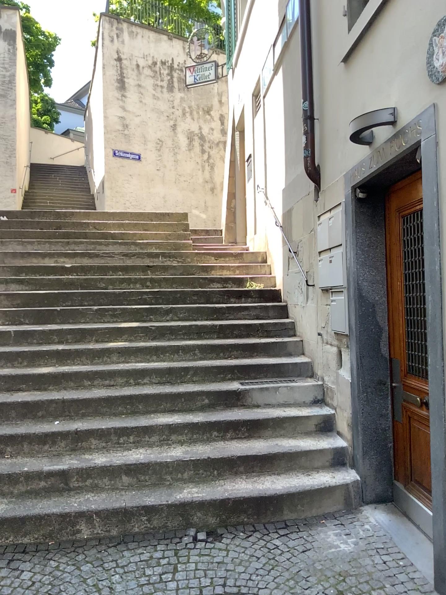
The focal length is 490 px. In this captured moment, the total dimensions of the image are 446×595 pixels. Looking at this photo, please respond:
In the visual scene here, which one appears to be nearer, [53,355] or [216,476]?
[216,476]

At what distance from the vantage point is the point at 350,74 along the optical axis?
131 inches

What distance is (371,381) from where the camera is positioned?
11.1 ft

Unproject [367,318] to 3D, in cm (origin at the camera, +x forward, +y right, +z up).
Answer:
(339, 98, -16)

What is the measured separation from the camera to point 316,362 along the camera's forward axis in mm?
4336

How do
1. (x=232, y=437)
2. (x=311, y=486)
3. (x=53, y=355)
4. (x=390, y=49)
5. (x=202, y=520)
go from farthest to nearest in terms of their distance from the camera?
(x=53, y=355) > (x=232, y=437) > (x=311, y=486) > (x=202, y=520) > (x=390, y=49)

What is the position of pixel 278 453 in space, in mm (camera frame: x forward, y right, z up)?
(3529, 391, -1122)

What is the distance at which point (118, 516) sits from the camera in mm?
3035

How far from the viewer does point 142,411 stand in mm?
3857

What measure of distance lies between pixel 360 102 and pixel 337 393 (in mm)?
2094

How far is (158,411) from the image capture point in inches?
152

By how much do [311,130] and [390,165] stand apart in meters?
1.52

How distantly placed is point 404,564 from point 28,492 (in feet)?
7.36

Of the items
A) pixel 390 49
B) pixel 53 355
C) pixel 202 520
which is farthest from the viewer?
pixel 53 355

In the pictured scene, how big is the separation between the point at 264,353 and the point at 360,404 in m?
1.40

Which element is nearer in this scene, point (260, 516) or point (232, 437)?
point (260, 516)

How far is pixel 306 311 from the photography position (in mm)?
4672

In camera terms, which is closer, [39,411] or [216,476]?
[216,476]

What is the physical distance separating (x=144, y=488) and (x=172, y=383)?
44.0 inches

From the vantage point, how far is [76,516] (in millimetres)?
3006

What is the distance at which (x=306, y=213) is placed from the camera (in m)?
4.53

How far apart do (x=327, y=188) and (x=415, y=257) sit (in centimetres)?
119

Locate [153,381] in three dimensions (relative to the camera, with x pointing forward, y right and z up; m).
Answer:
(4.20, -0.60, -0.72)
